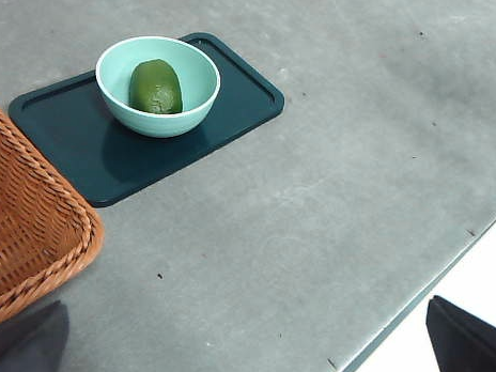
> Would turning the camera left swing it toward or away from the wicker basket at (29,232)?
toward
> If air were blown at the wicker basket at (29,232) from the photo's middle outward, which way would the wicker basket at (29,232) be pushed, left or right?
left
